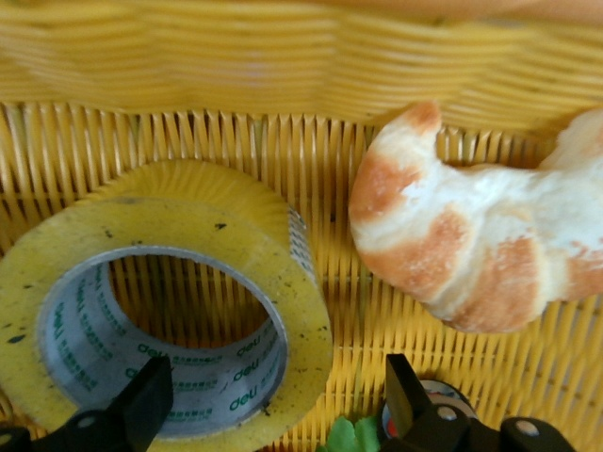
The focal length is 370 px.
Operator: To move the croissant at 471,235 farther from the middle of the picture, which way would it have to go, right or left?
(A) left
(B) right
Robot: B
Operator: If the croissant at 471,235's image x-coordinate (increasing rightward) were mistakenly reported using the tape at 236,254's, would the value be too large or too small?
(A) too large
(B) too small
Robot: B
